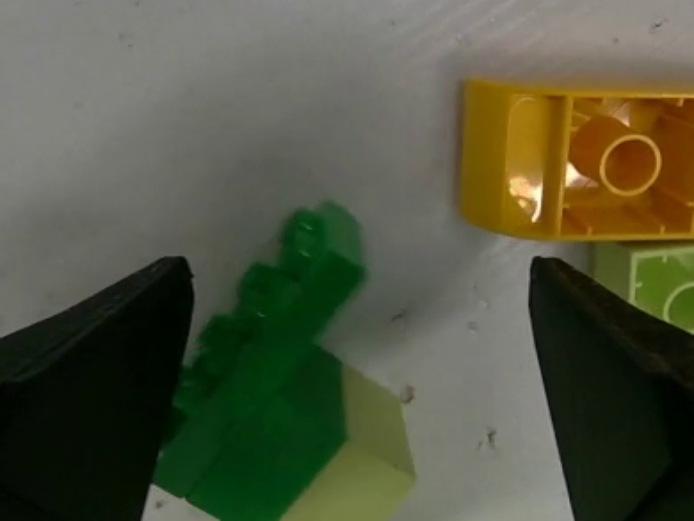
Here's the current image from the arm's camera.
To keep the upturned orange brick at pixel (598, 160) from colliding with the pale lime brick at pixel (344, 500), which sideways direction in the image should it not be moved, right or left?
a. right
b. left

b

In a mirrored copy of the camera image, which side of the pale lime brick at pixel (344, 500) would the upturned orange brick at pixel (598, 160) appear on: left or right?
a. left
b. right

a

